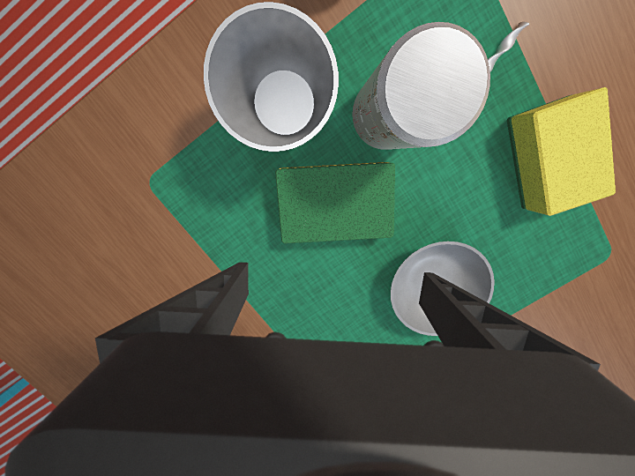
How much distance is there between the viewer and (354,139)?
292mm

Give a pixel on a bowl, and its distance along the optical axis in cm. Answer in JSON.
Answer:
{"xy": [446, 265], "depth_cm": 32.5}

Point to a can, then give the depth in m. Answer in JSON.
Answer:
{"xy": [423, 89], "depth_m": 0.169}

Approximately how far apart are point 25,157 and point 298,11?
305 millimetres

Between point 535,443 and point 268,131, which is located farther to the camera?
point 268,131

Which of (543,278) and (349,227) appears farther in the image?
(543,278)

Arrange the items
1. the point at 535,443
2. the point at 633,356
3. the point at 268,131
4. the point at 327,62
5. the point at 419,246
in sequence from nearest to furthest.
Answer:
the point at 535,443, the point at 327,62, the point at 268,131, the point at 419,246, the point at 633,356

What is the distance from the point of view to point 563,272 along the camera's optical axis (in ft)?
1.09

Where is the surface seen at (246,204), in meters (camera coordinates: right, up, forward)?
(-0.074, 0.035, 0.308)

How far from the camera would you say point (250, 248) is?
32.1 cm

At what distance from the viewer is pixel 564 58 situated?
10.81 inches

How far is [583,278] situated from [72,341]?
59.8cm

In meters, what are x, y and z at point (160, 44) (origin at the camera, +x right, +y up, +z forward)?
(-0.143, 0.175, 0.268)

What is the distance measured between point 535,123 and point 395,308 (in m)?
0.21

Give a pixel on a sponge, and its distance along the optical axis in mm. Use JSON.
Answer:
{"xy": [336, 202], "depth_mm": 282}

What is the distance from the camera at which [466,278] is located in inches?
12.85

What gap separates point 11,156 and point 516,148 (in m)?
1.56

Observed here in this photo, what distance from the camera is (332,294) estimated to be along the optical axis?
0.34 metres

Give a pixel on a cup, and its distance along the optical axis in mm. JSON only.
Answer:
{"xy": [271, 77], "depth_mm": 272}

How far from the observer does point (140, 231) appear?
0.32 meters

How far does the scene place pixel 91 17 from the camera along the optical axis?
0.97m
